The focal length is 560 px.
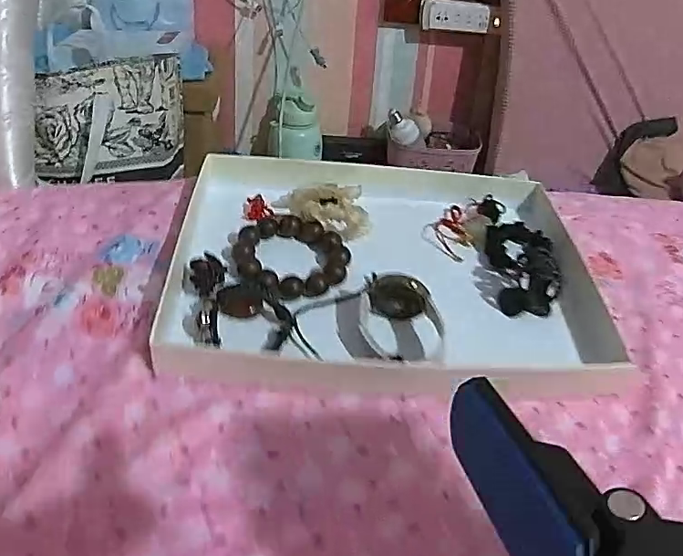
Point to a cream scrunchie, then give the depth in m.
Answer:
(332,207), 0.490 m

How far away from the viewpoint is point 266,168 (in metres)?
0.514

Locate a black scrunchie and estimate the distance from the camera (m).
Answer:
(523, 265), 0.465 m

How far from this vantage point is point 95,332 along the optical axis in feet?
1.154

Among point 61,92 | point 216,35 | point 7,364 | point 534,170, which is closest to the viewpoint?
point 7,364

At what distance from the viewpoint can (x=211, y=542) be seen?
26.7cm

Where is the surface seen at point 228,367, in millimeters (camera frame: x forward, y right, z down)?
(340, -68, 55)

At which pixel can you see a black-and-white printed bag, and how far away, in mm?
[108,123], 682 mm

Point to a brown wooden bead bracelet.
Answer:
(302, 256)

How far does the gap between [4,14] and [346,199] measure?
0.393 meters

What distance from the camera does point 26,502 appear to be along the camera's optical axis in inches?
9.97

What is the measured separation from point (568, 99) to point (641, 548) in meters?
1.157

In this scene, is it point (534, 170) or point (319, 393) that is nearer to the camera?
point (319, 393)

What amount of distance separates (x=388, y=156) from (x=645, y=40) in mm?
652

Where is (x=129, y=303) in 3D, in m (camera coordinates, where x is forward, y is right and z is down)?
(0.382, -0.150, 0.020)

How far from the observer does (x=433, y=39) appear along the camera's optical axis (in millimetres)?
1099

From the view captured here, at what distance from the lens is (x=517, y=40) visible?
990mm

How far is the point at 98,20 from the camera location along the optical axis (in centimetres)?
90.0

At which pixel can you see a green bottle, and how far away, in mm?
[295, 128], 1082 mm

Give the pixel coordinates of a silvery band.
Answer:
(387, 329)

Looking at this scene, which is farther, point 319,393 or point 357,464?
point 319,393

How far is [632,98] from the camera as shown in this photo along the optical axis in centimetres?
108.7

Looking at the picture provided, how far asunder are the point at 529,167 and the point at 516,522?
3.723 feet
